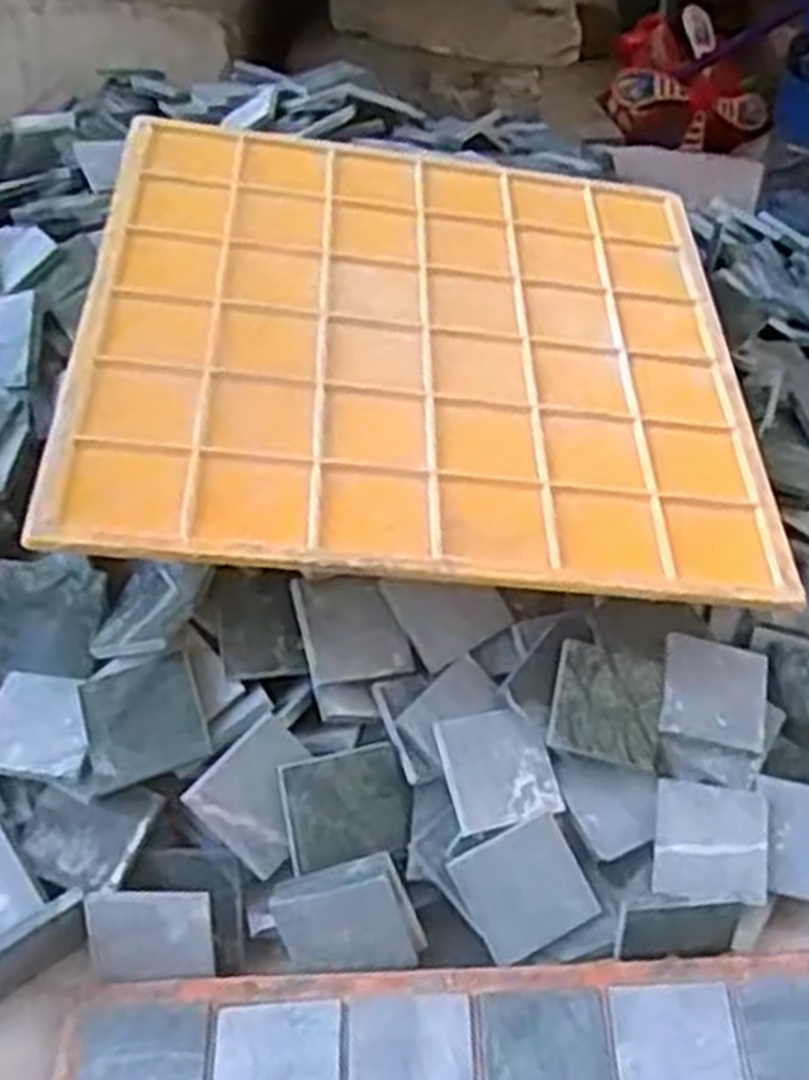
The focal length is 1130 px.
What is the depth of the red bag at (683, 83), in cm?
127.8
